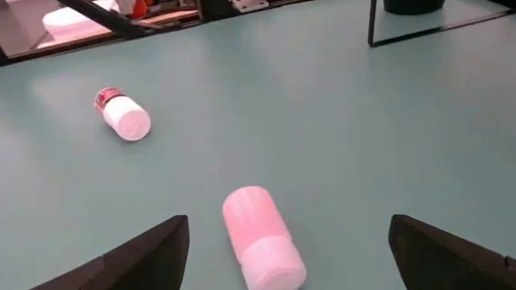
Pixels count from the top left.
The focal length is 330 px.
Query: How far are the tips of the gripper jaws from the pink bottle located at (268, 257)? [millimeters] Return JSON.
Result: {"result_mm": 64}
